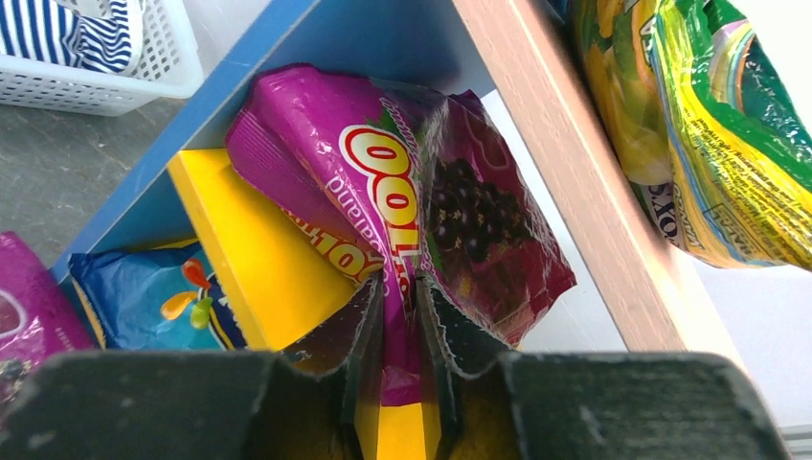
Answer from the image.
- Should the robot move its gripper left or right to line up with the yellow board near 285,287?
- Left
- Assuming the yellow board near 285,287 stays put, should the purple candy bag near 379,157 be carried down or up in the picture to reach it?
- Down
